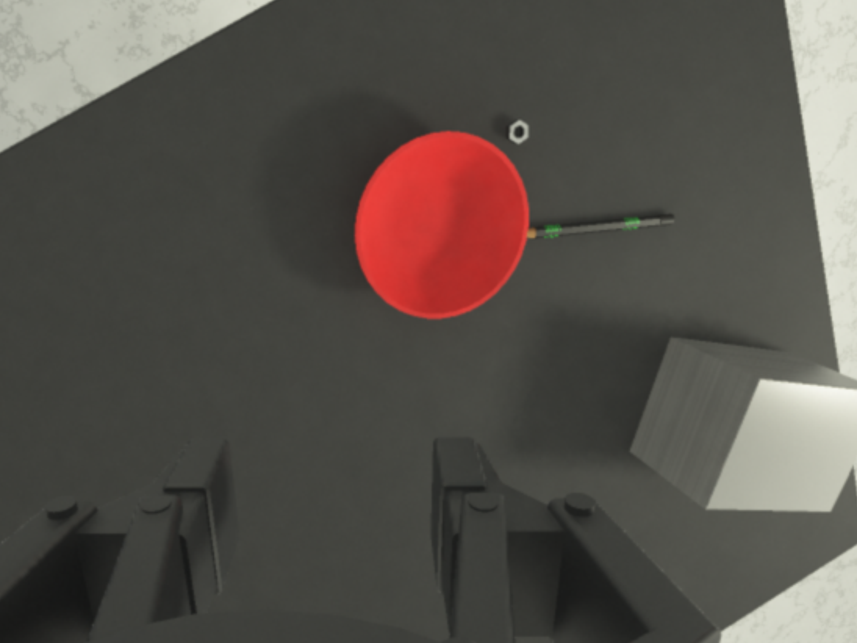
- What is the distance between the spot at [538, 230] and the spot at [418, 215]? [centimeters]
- 9.0 cm.
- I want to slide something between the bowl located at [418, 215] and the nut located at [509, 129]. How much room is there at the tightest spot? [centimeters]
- 2.6 cm.
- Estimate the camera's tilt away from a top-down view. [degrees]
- 27 deg.
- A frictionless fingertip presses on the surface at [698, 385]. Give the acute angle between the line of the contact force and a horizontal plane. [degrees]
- 0 deg.
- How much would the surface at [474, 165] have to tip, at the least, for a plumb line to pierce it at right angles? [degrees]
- 47 deg.
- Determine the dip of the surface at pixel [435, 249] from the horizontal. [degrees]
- 0 deg.
